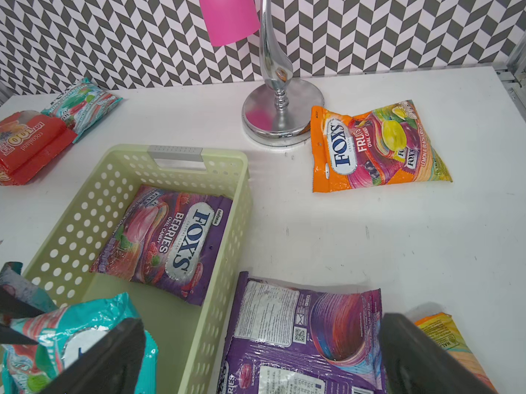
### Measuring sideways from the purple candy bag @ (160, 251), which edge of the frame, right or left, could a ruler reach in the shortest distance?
left

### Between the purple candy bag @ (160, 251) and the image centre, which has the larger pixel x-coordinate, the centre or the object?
the centre

